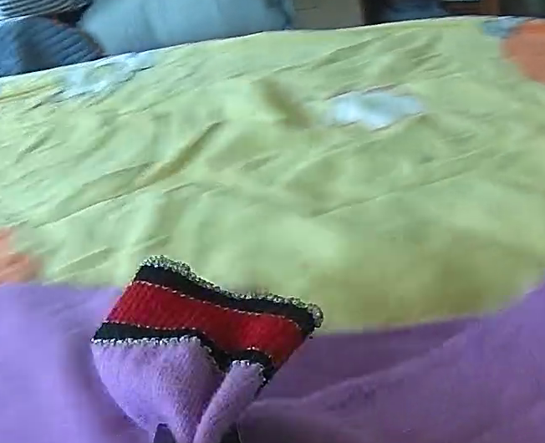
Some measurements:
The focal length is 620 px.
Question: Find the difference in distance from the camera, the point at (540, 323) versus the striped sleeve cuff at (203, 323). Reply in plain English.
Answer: Relative to the camera, the point at (540, 323) is deeper than the striped sleeve cuff at (203, 323) by 1.8in.

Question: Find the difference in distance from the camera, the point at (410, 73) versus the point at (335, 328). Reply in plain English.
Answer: Relative to the camera, the point at (410, 73) is deeper than the point at (335, 328) by 7.5in.

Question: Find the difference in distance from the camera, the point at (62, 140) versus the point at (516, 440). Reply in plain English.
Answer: Relative to the camera, the point at (62, 140) is deeper than the point at (516, 440) by 11.5in.

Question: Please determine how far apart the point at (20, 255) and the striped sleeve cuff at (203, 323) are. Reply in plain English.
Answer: Straight-line distance, the point at (20, 255) to the striped sleeve cuff at (203, 323): 8.4in.

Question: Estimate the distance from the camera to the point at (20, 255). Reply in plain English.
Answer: Relative to the camera, the point at (20, 255) sits at a depth of 13.1in.

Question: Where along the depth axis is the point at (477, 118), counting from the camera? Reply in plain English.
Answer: The camera sees the point at (477, 118) at a depth of 13.9in.

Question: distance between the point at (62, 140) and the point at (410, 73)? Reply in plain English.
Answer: The vector from the point at (62, 140) to the point at (410, 73) has a length of 10.3in.

